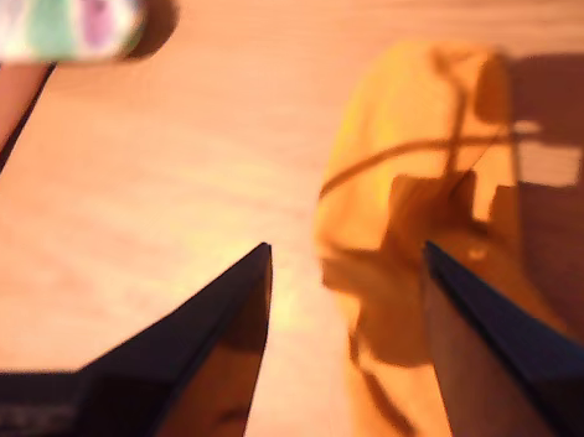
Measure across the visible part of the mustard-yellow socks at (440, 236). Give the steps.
True span ~ 8.1 cm
Opposite edges: (320, 263), (519, 219)
Apparent span = sqrt((519 - 320)**2 + (263 - 219)**2) = 204 px
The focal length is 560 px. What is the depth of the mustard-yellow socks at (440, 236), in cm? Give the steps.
Distance = focal length * true span / apparent span = 560 * 8.1 / 204 = 22.2 cm
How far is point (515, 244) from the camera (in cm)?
22.2
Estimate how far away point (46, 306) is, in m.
0.25
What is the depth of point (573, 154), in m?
0.23
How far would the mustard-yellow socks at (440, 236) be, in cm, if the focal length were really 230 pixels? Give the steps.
Distance = focal length * true span / apparent span = 230 * 8.1 / 204 = 9.1 cm
